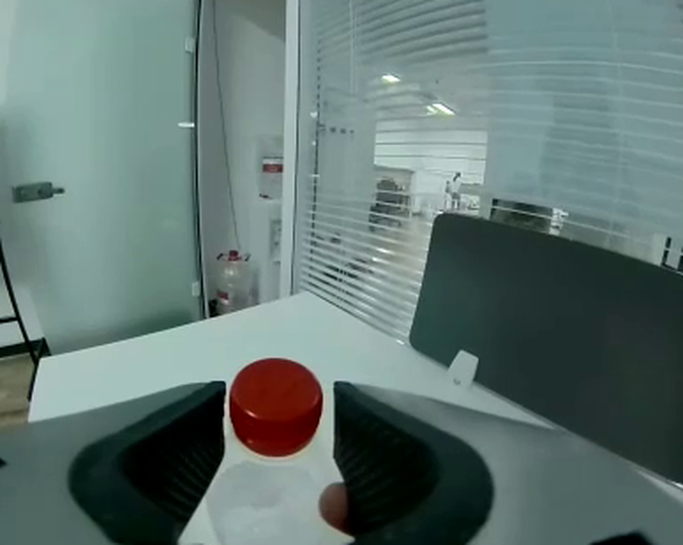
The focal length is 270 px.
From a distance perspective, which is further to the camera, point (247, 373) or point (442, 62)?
point (442, 62)

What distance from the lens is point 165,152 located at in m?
1.058

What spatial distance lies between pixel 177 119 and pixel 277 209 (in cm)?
86.8

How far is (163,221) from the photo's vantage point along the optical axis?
1.151 m

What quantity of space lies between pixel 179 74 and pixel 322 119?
107.8cm

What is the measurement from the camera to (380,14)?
41.3 centimetres

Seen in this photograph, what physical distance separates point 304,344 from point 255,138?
1696 millimetres

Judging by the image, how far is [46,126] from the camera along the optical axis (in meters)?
0.569

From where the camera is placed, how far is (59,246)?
2.481 feet

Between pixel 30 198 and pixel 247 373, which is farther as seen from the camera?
pixel 30 198

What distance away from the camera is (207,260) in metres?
1.572

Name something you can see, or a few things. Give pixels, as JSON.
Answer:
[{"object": "small clear bottle", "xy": [267, 507]}]

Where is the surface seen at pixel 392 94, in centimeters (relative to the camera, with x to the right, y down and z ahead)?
(11.4, -34.1, 46.4)

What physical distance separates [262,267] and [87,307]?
1144 mm

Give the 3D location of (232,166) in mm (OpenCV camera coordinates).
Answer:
(-719, -724, 1601)

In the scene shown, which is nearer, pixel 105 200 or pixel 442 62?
pixel 442 62

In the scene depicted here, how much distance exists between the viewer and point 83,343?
94.9cm

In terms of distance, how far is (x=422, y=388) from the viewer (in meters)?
0.403
